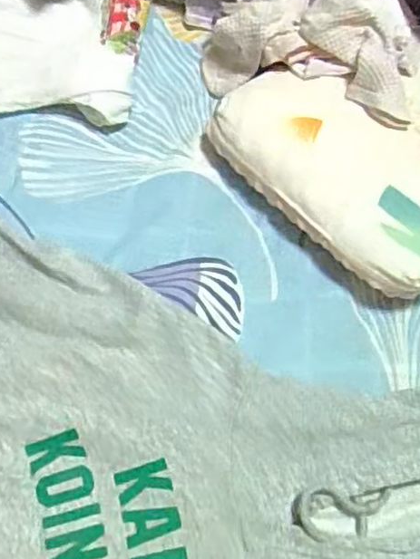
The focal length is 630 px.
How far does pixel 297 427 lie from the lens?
503 mm

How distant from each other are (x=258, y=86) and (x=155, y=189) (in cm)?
14.1

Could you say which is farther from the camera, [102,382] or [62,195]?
[62,195]

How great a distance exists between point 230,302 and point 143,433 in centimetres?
13.1

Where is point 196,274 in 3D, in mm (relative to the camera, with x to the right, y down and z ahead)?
(-12, -6, 572)

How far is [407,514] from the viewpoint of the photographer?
49.7cm

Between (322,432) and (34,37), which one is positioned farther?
(34,37)

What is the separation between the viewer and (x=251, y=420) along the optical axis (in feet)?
1.68

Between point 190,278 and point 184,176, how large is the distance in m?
0.11

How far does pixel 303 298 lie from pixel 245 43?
0.25 m

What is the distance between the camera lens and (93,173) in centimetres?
60.0

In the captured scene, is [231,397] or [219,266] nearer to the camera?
[231,397]

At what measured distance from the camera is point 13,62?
594 millimetres

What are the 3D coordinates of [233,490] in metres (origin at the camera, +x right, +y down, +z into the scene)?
(0.019, 0.159, 0.499)

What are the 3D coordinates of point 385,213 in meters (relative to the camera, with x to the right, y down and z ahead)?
(0.149, -0.056, 0.526)

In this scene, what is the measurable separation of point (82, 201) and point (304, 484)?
0.31m

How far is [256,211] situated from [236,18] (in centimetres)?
19.1

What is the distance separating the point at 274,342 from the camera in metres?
0.55

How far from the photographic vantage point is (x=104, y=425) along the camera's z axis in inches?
20.46

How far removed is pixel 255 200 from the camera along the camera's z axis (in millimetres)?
596

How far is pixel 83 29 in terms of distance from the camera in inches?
23.56
